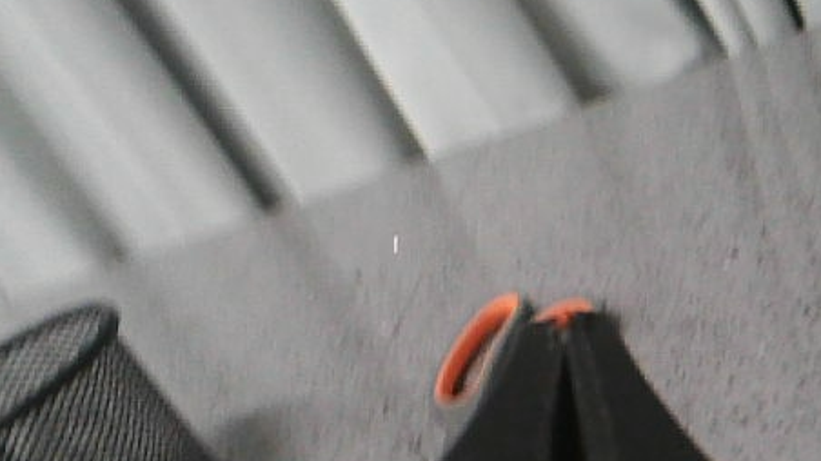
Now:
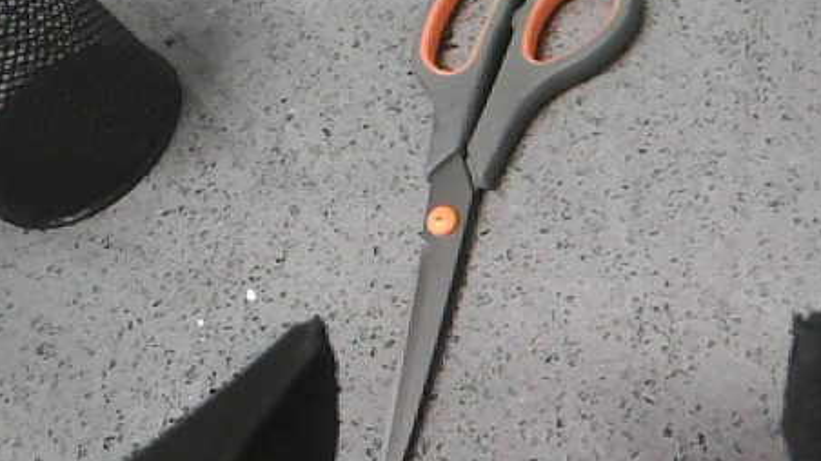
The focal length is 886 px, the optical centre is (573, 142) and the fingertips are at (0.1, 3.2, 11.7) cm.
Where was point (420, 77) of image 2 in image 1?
[437, 415]
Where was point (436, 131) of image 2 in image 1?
[448, 443]
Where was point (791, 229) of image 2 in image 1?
[760, 435]
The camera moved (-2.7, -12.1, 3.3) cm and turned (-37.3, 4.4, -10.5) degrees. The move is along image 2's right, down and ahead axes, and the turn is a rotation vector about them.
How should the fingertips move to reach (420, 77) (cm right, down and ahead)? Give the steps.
Match in image 1: (437, 415)
Lens distortion: small
With the camera's turn undone = (437, 415) rotated by (37.3, -4.4, 10.5) degrees = (366, -220)
Shift in y = -220 - 77 = -297 px
Pixels from centre = -220 - 142 = -362 px
Depth = (focal length · move down - pixels from centre · move ahead) / shift = (886 · (-12.1) - (-362) · 3.3) / (-297) = (-10720.6 - (-1194.6)) / (-297) = -9526 / (-297) = 32.1 cm
Right of the camera = (x - centre x) · depth / focal length = (420 - 573) · 32.1 / 886 = -5.5 cm
Down from the camera = (y - centre y) · depth / focal length = (77 - 142) · 32.1 / 886 = -2.4 cm
From the fingertips = (right, down, depth) - fingertips = (-5.5, -2.4, 32.1) - (0.1, 3.2, 11.7) = (-5.6, -5.6, 20.4) cm
Between the fingers? no
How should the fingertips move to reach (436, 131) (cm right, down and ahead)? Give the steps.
Match in image 1: (448, 443)
Lens distortion: small
With the camera's turn undone = (448, 443) rotated by (37.3, -4.4, 10.5) degrees = (376, -188)
Shift in y = -188 - 131 = -319 px
Pixels from centre = -188 - 142 = -330 px
Depth = (focal length · move down - pixels from centre · move ahead) / shift = (886 · (-12.1) - (-330) · 3.3) / (-319) = (-10720.6 - (-1089)) / (-319) = -9631.6 / (-319) = 30.2 cm
Right of the camera = (x - centre x) · depth / focal length = (436 - 573) · 30.2 / 886 = -4.7 cm
Down from the camera = (y - centre y) · depth / focal length = (131 - 142) · 30.2 / 886 = -0.4 cm
From the fingertips = (right, down, depth) - fingertips = (-4.7, -0.4, 30.2) - (0.1, 3.2, 11.7) = (-4.8, -3.6, 18.5) cm
Between the fingers? no
